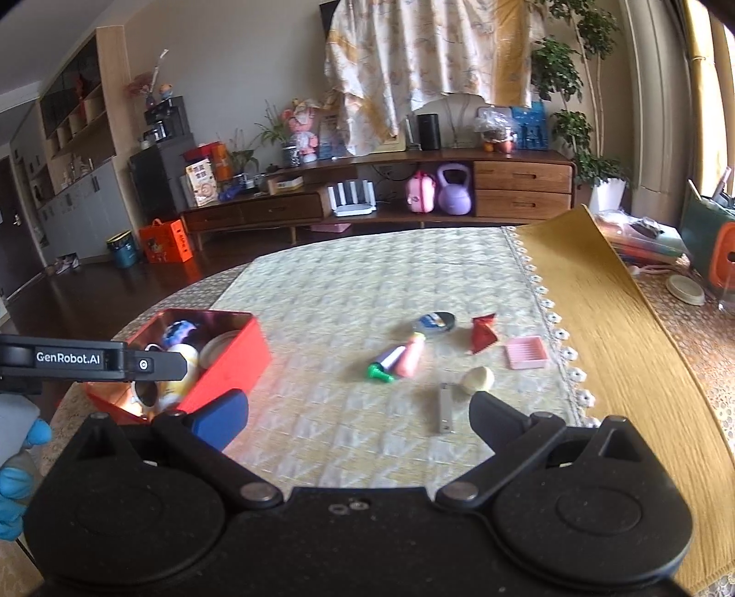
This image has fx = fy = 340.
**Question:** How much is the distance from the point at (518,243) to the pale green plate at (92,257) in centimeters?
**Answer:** pale green plate not found

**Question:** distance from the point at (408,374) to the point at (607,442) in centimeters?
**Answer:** 28.2 cm

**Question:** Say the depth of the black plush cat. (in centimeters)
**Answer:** not in view

